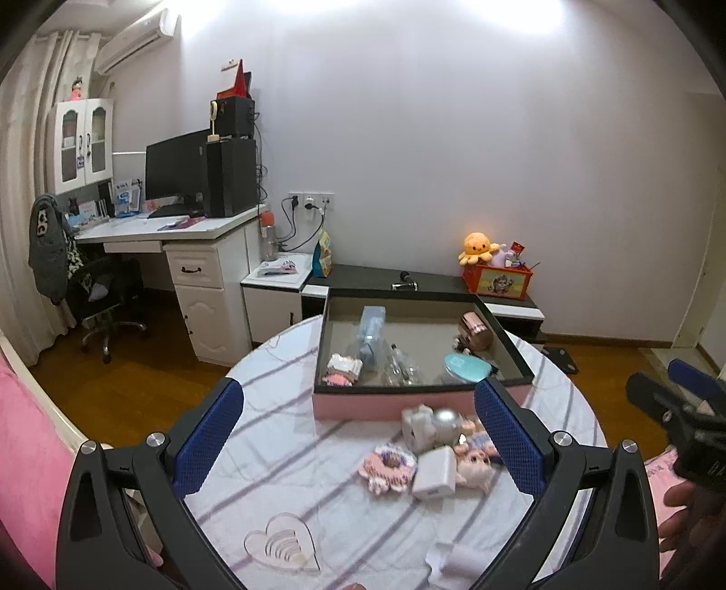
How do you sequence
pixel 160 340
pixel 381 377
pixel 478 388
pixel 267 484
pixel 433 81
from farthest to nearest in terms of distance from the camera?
pixel 160 340 → pixel 433 81 → pixel 381 377 → pixel 267 484 → pixel 478 388

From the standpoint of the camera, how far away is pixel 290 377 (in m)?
0.371

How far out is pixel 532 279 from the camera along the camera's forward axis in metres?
1.436

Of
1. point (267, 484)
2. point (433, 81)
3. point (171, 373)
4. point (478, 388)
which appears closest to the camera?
point (478, 388)

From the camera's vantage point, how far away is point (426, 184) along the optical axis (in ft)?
4.249

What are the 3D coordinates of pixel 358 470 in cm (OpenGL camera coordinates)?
(0.2, -17.9, -25.2)

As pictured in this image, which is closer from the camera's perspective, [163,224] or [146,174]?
[163,224]

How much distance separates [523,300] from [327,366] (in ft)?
4.256

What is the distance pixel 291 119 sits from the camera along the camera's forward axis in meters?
1.205

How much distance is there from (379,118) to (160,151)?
1.262 m

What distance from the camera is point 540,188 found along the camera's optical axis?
1192mm

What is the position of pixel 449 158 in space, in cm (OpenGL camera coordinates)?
(46.4, 69.8, -121.4)

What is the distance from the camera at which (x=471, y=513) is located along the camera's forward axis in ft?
0.656

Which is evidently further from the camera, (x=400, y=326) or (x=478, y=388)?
(x=400, y=326)

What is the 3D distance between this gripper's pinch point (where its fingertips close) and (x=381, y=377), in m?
0.260

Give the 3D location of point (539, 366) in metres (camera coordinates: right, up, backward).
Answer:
(0.313, -0.116, -0.392)

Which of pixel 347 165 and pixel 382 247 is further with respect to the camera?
pixel 382 247

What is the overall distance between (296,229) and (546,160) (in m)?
1.449

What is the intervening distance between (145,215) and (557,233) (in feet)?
8.371

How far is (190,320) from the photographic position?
1201 mm

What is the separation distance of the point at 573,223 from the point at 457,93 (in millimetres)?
987

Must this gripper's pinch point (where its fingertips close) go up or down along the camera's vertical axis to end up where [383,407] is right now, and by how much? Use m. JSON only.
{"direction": "down", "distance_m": 0.090}

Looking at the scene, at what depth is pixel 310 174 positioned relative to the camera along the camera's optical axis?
4.399 ft

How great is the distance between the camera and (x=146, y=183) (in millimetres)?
1264

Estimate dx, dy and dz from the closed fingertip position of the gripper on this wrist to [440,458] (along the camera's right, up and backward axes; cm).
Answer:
(8.4, -12.4, -10.6)

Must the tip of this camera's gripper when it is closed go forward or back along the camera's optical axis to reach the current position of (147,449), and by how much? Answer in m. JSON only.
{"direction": "back", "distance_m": 0.076}

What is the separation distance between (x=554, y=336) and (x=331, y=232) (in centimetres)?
163.9
